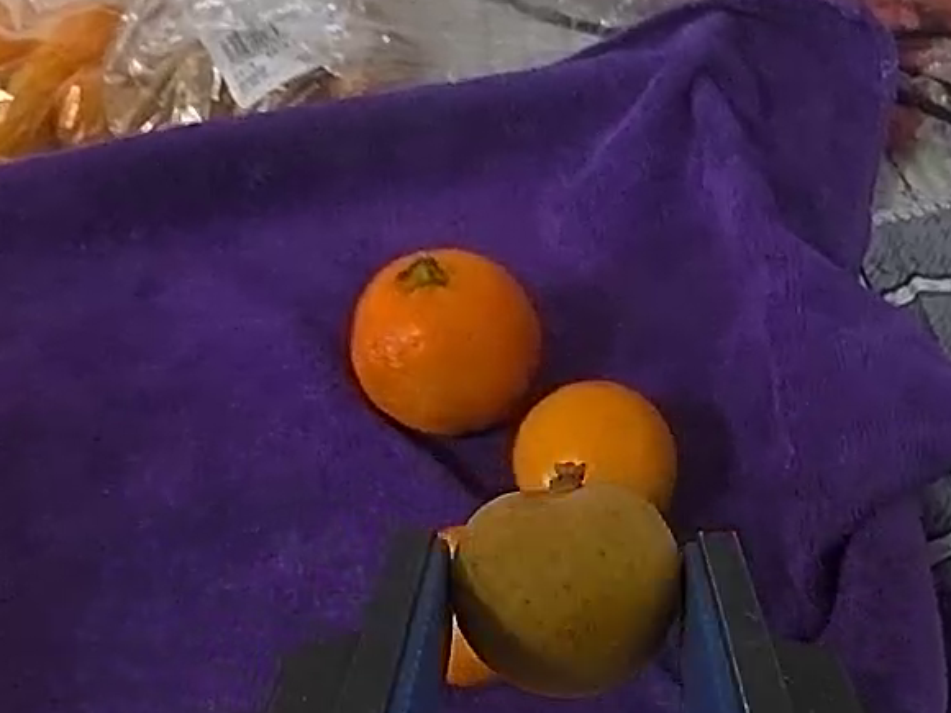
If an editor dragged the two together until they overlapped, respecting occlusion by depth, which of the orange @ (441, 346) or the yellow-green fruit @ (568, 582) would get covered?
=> The orange
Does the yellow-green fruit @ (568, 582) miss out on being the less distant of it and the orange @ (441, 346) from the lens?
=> No
